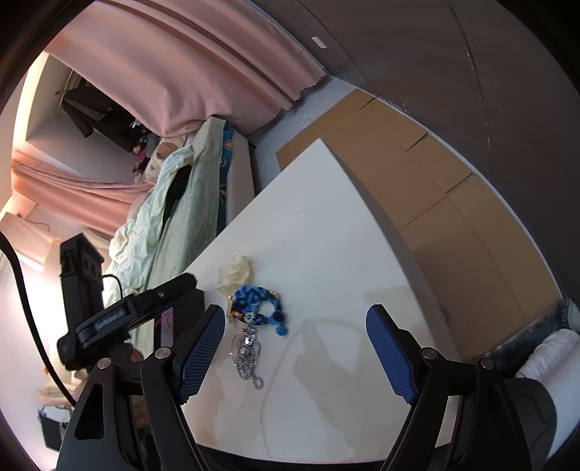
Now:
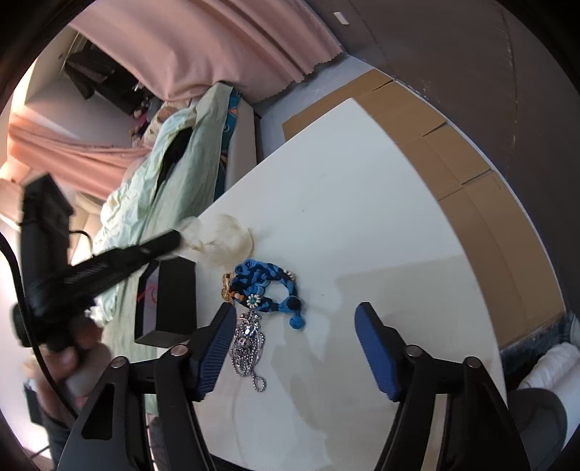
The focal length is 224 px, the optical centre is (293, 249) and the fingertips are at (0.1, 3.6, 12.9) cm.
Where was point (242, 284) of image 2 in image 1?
[241, 305]
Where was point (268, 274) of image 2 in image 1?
[259, 295]
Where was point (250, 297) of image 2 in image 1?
[246, 314]
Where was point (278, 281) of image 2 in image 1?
[267, 300]
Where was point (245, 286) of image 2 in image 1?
[243, 306]
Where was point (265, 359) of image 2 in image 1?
[262, 363]
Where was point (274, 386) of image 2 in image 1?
[269, 383]
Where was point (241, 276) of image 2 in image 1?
[240, 298]
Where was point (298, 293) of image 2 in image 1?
[282, 308]
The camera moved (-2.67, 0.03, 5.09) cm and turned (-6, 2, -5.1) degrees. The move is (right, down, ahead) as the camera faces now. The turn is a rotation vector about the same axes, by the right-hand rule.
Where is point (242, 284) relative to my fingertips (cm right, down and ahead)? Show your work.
Match in image 1: (241, 305)
Lens distortion: too large to triangulate
Estimated depth ~ 20.2 cm
Right of the camera ~ -4.7 cm
Down from the camera ~ 3.3 cm
From the fingertips = (right, down, depth) - fingertips = (-4.7, 3.3, 20.2) - (0.1, 3.6, 12.9) = (-4.8, -0.3, 7.3) cm
If I closed now, would that point be between the fingertips? no
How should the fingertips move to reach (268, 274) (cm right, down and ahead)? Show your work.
Match in image 1: (259, 295)
Lens distortion: too large to triangulate
Estimated depth ~ 19.1 cm
Right of the camera = (x - centre x) * depth / focal length = (268 - 293) * 19.1 / 224 = -2.1 cm
Down from the camera = (y - centre y) * depth / focal length = (274 - 249) * 19.1 / 224 = 2.1 cm
From the fingertips = (right, down, depth) - fingertips = (-2.1, 2.1, 19.1) - (0.1, 3.6, 12.9) = (-2.2, -1.5, 6.2) cm
If I closed now, would that point be between the fingertips? no
